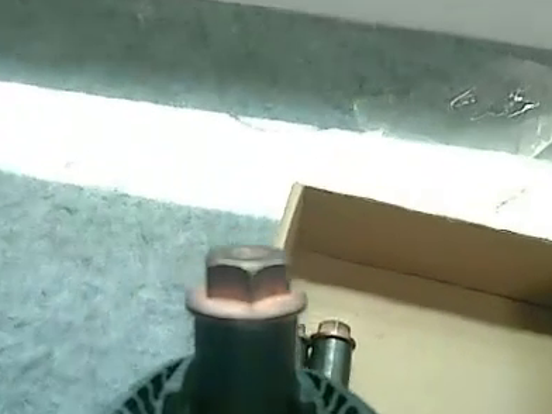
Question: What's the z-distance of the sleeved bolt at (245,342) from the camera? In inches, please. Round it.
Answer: About 4 in.

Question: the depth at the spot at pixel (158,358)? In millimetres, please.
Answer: About 280 mm.

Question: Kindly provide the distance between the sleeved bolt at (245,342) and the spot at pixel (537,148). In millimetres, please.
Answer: About 306 mm.

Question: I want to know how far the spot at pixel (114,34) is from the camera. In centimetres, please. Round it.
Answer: About 43 cm.

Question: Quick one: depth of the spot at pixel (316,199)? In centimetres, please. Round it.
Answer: About 29 cm.

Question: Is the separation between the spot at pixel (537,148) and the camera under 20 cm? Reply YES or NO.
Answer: NO.

